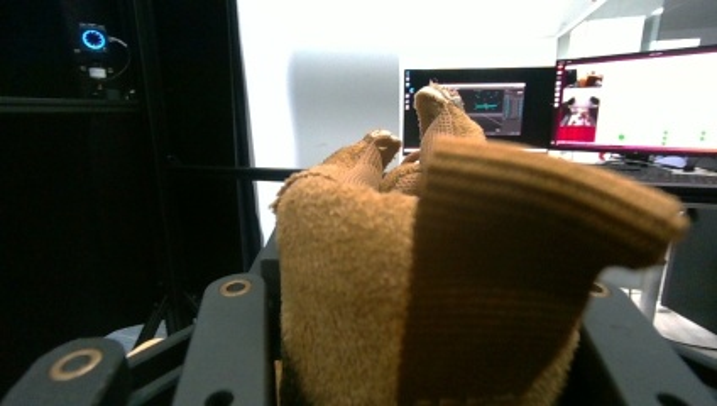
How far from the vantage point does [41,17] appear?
107.8 centimetres

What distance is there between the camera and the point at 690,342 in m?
1.495

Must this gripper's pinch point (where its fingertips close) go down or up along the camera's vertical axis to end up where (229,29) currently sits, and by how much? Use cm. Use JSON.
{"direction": "up", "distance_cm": 58.8}

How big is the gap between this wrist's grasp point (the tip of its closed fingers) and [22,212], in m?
1.313

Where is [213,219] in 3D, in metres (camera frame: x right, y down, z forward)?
(-0.544, 0.063, 1.389)

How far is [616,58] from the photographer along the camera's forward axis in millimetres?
1318

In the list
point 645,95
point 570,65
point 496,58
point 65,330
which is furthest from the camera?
point 496,58

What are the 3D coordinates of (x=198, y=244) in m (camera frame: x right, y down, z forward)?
(-0.618, 0.163, 1.426)

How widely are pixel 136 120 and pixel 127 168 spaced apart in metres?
0.170

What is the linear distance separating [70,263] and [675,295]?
2.283 meters

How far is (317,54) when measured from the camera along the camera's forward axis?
1.544 meters

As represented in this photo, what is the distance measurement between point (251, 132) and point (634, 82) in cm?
142.1

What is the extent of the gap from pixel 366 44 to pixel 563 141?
896 millimetres

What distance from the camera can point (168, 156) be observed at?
1.334m

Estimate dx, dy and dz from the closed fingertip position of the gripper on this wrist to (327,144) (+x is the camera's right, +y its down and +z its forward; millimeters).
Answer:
(-145, -265, 1531)

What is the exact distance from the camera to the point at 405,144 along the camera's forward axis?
1578 mm

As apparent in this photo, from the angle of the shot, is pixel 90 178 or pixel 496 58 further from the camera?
pixel 496 58

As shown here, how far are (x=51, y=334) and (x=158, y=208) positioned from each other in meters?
0.482

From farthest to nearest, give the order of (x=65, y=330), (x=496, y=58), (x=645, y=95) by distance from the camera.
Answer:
(x=496, y=58)
(x=645, y=95)
(x=65, y=330)

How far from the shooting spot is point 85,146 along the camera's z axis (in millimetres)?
1164

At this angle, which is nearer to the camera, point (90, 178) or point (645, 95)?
point (90, 178)

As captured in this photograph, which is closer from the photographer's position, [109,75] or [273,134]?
[109,75]

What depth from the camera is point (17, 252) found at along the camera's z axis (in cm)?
101.2

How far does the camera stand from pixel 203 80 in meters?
1.281

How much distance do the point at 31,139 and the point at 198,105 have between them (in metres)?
0.480

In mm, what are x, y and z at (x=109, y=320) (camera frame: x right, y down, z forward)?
(-872, 414, 1279)

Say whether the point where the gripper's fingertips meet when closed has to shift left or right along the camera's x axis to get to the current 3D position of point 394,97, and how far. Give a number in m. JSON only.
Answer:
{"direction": "right", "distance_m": 0.147}
